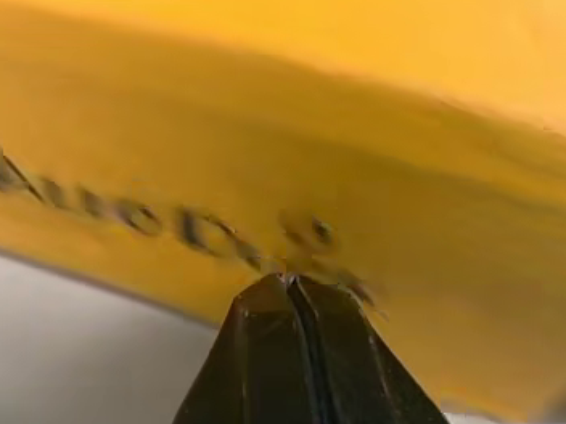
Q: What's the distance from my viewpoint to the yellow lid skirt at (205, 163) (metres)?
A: 0.081 metres
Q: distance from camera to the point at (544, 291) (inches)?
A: 3.1 inches
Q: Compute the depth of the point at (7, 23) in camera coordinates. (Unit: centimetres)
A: 7.3 centimetres
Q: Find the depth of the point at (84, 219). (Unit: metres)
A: 0.104 metres
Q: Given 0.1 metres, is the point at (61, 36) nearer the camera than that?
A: yep
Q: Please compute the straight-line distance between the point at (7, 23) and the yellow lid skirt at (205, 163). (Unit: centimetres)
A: 2.8 centimetres
